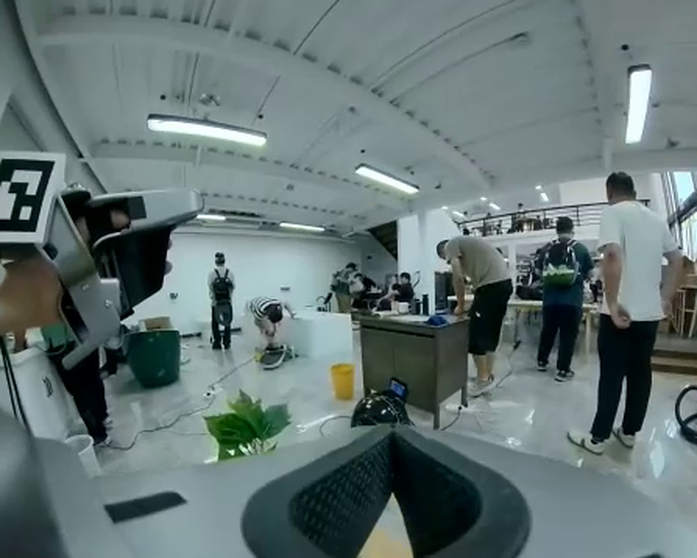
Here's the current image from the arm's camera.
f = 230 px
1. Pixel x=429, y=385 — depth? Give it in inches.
Looks like 55.2 inches.
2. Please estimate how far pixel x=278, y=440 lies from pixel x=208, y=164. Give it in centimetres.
Around 337.4 centimetres, point to point.
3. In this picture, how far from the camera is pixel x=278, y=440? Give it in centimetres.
It's about 139.6 centimetres away.
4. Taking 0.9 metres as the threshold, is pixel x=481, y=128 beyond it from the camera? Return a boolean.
True
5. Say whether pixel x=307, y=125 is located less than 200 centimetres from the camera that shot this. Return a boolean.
False
